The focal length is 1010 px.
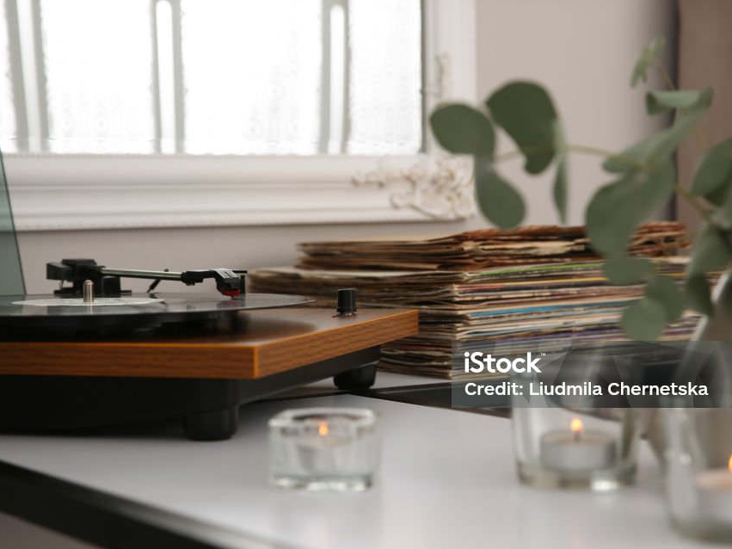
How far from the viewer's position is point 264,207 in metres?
1.41

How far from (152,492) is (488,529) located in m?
0.22

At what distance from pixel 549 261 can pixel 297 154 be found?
17.1 inches

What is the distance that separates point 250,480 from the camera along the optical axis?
0.66m

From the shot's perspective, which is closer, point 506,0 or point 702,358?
point 702,358

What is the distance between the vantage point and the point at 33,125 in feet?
4.17

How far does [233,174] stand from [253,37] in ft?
0.73

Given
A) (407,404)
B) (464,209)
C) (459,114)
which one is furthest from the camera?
(464,209)

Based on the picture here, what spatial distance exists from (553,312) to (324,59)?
576mm

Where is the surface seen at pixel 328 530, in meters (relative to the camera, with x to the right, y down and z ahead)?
(-0.02, 0.14, 0.55)

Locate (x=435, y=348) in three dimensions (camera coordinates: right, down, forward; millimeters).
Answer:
(77, 81, 1115)

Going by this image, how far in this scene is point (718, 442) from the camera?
533mm

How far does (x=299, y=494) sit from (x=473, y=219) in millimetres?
1063

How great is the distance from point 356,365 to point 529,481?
340 mm

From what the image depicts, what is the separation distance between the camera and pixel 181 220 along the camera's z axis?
1336 mm

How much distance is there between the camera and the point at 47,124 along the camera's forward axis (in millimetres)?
1280

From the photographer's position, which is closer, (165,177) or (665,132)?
(665,132)

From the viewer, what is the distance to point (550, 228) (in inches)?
47.1

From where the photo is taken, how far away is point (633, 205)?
0.57 m

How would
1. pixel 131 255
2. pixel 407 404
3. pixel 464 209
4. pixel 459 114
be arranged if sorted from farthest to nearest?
pixel 464 209
pixel 131 255
pixel 407 404
pixel 459 114

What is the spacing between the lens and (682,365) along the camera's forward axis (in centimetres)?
61

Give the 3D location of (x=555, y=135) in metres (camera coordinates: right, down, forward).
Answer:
(0.10, -0.08, 0.55)

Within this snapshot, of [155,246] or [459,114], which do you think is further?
[155,246]
